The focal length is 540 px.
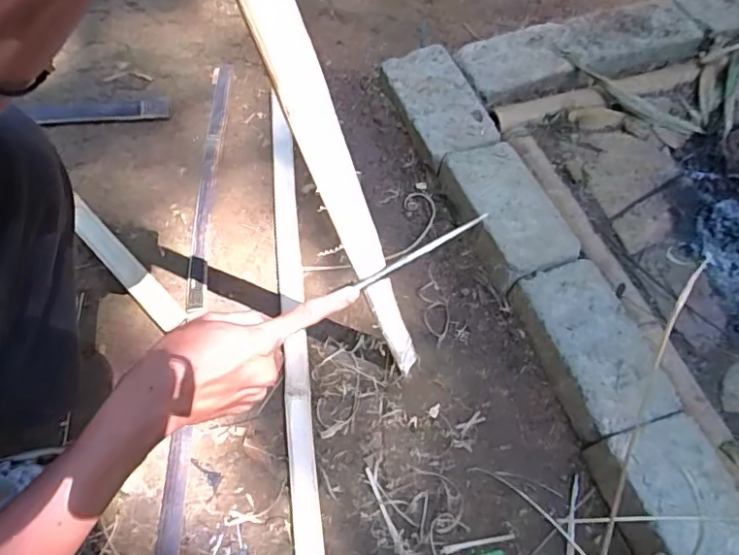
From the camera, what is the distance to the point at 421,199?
0.820m

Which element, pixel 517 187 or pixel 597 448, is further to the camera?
pixel 517 187

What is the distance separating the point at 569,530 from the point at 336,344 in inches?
13.38

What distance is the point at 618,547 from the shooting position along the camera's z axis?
0.632 m

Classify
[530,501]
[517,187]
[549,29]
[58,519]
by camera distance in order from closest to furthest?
[58,519]
[530,501]
[517,187]
[549,29]

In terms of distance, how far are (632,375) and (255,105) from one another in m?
0.676

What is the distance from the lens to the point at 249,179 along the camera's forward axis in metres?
0.817

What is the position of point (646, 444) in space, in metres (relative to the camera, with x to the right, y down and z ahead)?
(0.295, 0.181, 0.610)

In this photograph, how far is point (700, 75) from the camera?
0.947 m

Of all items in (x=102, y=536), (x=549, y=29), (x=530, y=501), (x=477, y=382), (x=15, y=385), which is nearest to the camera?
(x=15, y=385)

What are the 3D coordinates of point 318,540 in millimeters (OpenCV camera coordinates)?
(-57, 292, 588)

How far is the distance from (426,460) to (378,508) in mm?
81

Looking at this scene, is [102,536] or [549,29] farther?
[549,29]

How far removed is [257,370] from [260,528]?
0.301 metres

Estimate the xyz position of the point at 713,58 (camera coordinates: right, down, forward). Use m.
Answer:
(0.552, -0.353, 0.959)

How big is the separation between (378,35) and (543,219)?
497 millimetres

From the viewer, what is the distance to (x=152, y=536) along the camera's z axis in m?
0.566

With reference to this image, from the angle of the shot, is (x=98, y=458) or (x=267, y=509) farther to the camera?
(x=267, y=509)

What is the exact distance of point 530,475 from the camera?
0.652 meters

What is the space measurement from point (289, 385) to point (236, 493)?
0.455 ft

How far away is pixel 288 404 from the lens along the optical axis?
2.105 feet

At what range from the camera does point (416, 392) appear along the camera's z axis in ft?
2.262

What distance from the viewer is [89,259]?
2.353ft
